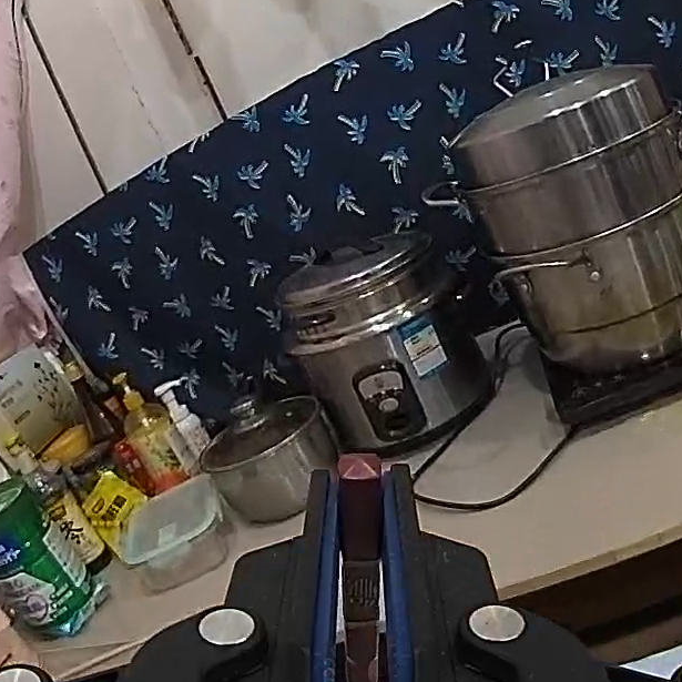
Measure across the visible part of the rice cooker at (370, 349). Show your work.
Real span ≈ 21.6 cm
Endpoints: (305, 373), (458, 318)
Span in pixels = √((458 - 305)² + (373 - 318)²) = 163 px
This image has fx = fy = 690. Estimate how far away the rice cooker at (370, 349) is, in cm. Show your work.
Depth = focal length × real span / span in pixels = 690 × 21.6 / 163 = 91.4 cm
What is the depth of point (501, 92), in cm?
101.4
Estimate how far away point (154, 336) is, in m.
1.269
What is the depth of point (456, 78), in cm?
101.5
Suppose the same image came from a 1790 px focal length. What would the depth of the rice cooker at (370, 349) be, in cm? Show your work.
Depth = focal length × real span / span in pixels = 1790 × 21.6 / 163 = 237.2 cm
